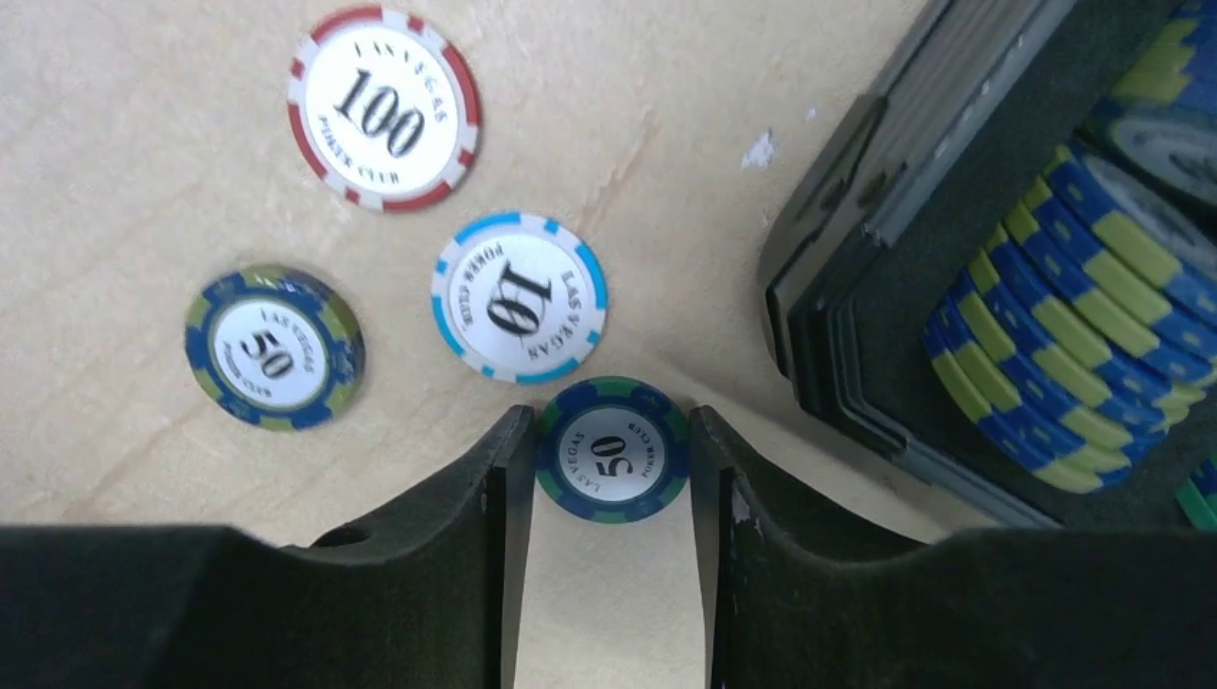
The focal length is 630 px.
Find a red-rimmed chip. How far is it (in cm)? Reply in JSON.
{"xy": [382, 92], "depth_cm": 12.7}
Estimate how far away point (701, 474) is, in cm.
11.9
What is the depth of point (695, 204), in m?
0.135
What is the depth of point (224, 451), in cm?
16.0
